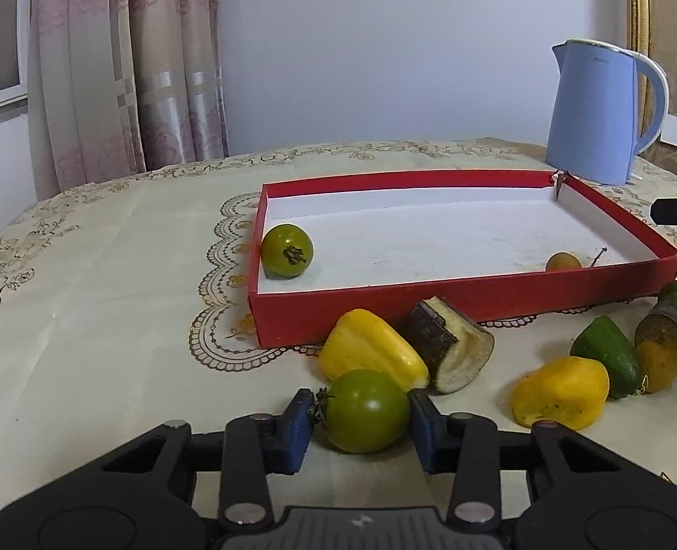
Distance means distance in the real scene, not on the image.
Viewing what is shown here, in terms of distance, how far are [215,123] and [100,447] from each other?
1.135 m

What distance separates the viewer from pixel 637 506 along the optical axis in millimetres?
45

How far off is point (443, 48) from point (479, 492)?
3.982 ft

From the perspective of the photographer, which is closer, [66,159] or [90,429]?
[90,429]

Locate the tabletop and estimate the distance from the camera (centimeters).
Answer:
(103, 323), 22.6 centimeters

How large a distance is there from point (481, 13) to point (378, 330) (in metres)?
1.157

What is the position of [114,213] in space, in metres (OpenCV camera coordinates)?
(-0.271, -0.078, 0.414)

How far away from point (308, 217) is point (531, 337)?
0.716 ft

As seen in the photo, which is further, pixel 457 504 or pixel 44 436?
pixel 44 436

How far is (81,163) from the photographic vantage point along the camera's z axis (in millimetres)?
685

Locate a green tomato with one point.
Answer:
(366, 410)

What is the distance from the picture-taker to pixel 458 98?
1.066 metres

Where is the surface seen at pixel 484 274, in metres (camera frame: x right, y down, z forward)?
(0.101, -0.002, 0.258)

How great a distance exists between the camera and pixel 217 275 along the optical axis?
27.6cm

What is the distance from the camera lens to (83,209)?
0.441 metres

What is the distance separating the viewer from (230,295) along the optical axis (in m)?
0.251

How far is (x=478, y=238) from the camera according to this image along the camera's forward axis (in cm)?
30.7

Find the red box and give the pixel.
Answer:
(469, 302)

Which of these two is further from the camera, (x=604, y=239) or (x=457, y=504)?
(x=604, y=239)

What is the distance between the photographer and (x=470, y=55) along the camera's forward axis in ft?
3.232
